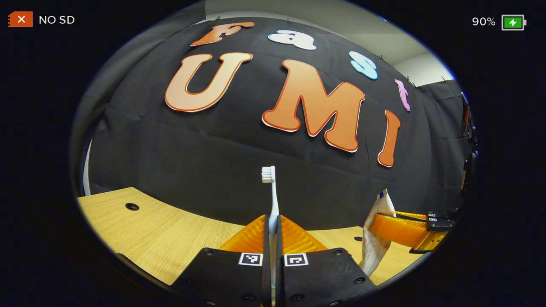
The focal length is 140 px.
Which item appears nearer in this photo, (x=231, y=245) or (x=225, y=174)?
(x=231, y=245)

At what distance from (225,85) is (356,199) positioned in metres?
0.730

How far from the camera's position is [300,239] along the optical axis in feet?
0.264

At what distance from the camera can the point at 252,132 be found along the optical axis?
16.12 inches

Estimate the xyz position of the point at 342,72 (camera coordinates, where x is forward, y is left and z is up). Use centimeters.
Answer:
(45.5, -32.2, 44.4)

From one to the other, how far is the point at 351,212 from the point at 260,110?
0.617 meters

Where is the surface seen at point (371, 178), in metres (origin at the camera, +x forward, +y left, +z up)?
(0.490, -0.443, -0.113)

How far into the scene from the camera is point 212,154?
1.321 ft

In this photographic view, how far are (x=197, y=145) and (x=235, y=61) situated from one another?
38.2 centimetres

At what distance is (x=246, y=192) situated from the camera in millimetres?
429

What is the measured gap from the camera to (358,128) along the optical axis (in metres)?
0.451

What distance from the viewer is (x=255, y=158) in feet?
1.378

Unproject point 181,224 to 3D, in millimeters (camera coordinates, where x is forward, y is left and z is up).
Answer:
(308, 289, -245)

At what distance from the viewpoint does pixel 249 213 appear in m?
0.439

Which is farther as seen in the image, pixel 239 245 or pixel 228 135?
pixel 228 135

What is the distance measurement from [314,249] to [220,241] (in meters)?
0.364

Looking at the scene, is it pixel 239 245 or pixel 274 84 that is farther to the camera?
pixel 274 84

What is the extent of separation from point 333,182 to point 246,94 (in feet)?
1.531

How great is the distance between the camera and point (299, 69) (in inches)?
16.18

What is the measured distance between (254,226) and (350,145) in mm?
476

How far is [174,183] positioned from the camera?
0.395 m
